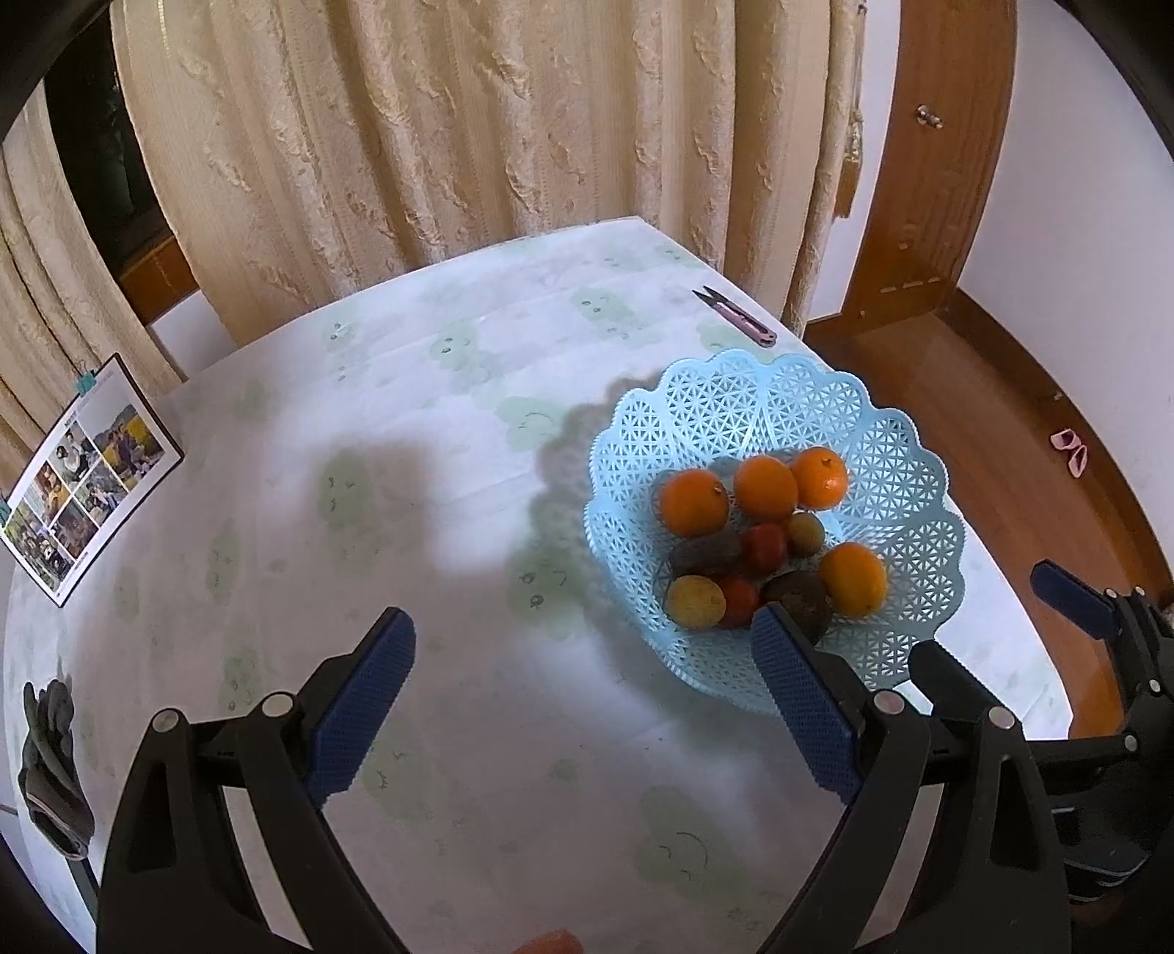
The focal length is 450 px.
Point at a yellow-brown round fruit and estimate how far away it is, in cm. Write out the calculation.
Position in the image: (695, 604)
Edges: (695, 575), (695, 629)
Apparent span = 629 − 575 = 54 px
True span ≈ 2.5 cm
Distance = focal length × true span ÷ apparent span = 450 × 2.5 ÷ 54 = 20.8 cm
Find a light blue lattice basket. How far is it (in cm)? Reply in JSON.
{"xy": [715, 412], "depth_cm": 27.5}
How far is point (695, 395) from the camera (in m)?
0.269
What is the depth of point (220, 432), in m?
0.347
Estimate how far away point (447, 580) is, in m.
0.251
